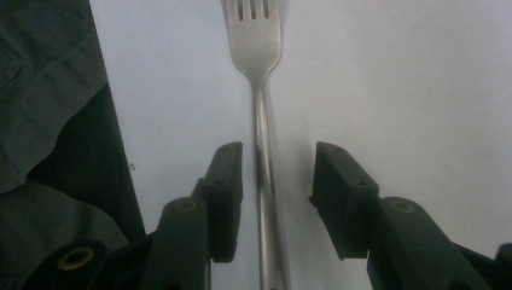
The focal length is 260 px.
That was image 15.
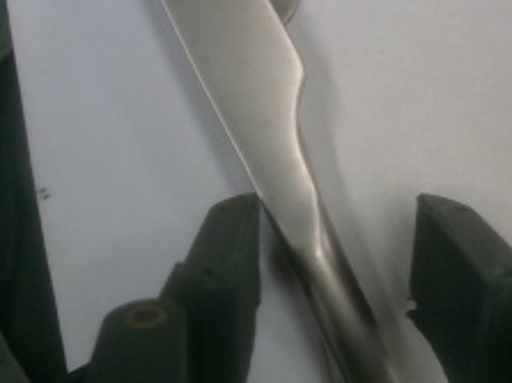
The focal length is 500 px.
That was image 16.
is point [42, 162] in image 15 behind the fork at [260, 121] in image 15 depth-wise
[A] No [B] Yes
[B] Yes
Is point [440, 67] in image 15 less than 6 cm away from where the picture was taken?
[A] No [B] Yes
[A] No
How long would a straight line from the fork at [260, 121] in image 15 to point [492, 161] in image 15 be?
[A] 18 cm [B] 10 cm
[B] 10 cm
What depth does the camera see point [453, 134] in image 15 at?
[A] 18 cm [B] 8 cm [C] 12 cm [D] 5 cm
[C] 12 cm
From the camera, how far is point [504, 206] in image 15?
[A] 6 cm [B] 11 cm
[B] 11 cm
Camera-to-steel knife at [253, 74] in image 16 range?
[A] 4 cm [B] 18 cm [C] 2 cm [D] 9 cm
[D] 9 cm
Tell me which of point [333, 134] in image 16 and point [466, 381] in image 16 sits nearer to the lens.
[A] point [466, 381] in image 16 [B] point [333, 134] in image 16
[A] point [466, 381] in image 16
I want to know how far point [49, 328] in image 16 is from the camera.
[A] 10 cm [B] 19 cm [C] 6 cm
[B] 19 cm
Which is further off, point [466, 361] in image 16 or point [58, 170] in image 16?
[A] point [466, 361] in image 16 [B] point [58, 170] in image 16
[B] point [58, 170] in image 16
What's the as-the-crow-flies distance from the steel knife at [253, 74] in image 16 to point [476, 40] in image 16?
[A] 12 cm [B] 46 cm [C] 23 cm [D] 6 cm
[D] 6 cm
